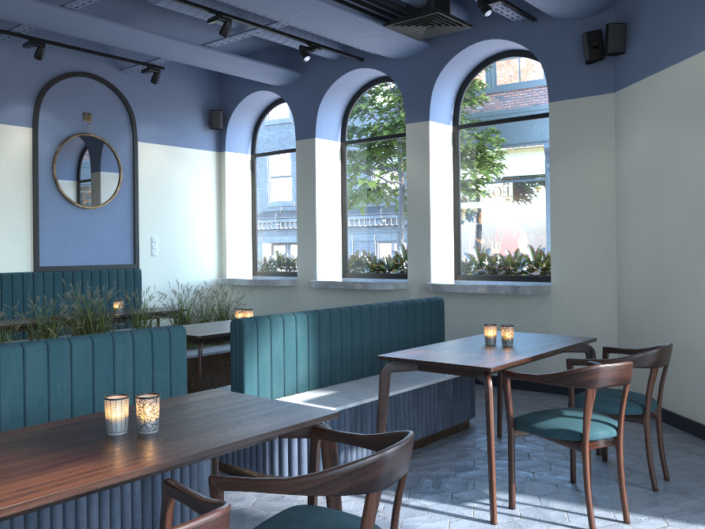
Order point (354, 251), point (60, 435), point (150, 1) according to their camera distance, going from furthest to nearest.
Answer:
point (354, 251) > point (150, 1) > point (60, 435)

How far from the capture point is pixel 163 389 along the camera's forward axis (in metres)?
3.58

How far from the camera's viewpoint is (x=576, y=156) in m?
6.35

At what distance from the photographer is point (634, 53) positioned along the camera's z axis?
577 cm

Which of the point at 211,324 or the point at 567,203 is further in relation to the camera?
the point at 567,203

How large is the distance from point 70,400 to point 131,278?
523 cm

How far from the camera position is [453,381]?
16.6ft

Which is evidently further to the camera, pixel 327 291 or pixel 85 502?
pixel 327 291

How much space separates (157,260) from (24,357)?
568cm

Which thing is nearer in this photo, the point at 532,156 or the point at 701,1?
the point at 701,1

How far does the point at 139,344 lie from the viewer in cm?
347

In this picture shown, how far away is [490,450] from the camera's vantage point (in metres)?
3.47

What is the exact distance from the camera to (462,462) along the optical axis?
4.46 metres

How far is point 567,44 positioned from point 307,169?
3.32m

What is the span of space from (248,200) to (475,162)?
11.4ft

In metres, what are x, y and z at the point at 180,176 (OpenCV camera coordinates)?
(-2.20, -1.11, 8.86)

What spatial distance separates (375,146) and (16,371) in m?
5.95

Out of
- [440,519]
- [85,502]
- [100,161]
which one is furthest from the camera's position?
[100,161]

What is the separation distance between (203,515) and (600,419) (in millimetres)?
2629

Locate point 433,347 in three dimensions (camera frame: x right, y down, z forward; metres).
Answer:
(0.48, 0.49, 4.21)

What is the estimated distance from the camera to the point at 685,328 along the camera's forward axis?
16.9 ft

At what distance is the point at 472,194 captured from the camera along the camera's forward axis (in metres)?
7.57

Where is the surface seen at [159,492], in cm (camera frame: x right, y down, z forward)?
(-85, 100, 308)
